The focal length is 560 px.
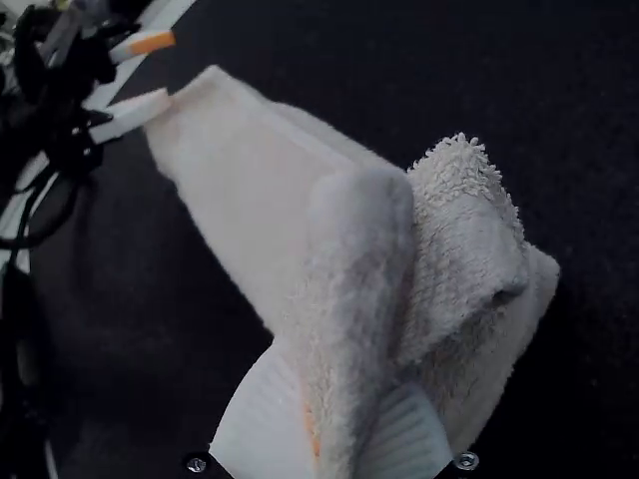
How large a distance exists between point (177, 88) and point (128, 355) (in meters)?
0.27

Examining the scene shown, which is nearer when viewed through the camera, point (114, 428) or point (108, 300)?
point (114, 428)

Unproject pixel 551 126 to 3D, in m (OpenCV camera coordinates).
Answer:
(0.097, -0.053, 0.214)

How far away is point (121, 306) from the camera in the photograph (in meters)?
0.37

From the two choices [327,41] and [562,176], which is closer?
[562,176]

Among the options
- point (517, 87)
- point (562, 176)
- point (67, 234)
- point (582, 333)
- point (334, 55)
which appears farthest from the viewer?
point (67, 234)

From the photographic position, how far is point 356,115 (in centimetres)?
29.9

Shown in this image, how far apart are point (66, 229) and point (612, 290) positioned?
1.681 ft

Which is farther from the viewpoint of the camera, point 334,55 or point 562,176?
point 334,55

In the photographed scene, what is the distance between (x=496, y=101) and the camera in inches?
9.46

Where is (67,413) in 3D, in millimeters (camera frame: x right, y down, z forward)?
(-198, 125, 359)

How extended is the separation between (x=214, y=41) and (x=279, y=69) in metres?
0.15

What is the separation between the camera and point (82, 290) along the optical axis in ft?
1.40

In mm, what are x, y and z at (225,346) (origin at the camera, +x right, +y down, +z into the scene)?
(-53, 50, 280)

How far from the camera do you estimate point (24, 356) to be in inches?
17.64

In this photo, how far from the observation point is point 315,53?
359 millimetres

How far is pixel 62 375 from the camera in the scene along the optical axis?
39.0cm

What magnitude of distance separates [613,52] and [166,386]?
296 millimetres

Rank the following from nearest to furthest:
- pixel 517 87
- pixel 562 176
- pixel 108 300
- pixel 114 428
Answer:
1. pixel 562 176
2. pixel 517 87
3. pixel 114 428
4. pixel 108 300

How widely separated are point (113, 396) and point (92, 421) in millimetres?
31

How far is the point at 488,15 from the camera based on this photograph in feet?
0.89

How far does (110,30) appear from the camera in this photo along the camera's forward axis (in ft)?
1.36

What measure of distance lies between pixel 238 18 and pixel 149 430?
0.38 metres
